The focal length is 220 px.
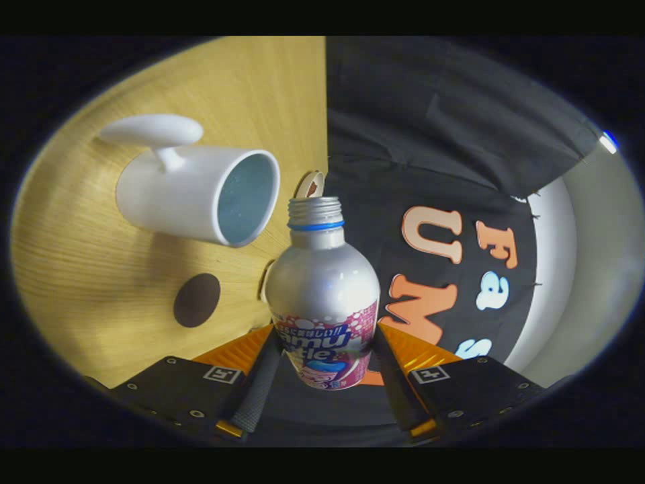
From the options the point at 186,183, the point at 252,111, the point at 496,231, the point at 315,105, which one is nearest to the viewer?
the point at 186,183

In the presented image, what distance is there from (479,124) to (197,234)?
0.917m

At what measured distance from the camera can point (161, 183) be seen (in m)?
0.093

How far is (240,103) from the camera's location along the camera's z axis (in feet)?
0.681

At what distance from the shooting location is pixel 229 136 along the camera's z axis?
0.718ft

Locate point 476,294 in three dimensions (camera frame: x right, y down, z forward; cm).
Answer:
(66.1, 25.1, 74.9)

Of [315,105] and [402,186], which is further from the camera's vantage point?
[402,186]

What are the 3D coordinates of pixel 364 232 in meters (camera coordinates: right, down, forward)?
(0.169, -0.046, 0.877)

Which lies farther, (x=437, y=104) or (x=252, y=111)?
(x=437, y=104)

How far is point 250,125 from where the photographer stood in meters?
0.248

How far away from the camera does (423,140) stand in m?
0.704

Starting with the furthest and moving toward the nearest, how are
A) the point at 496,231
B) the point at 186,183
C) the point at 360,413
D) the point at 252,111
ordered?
the point at 496,231 > the point at 360,413 > the point at 252,111 > the point at 186,183

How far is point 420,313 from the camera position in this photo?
2.500 ft

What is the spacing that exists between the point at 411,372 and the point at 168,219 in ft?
0.501

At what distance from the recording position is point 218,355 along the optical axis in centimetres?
9.1

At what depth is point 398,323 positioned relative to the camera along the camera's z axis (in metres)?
0.762

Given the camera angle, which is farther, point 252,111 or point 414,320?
point 414,320

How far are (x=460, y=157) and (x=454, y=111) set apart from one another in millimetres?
265

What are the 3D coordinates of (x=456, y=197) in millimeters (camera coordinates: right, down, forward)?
(605, -239, 848)

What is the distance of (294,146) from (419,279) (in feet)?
2.322

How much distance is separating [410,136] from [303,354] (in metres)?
0.874

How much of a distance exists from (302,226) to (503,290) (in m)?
1.081

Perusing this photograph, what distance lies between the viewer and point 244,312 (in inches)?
15.60
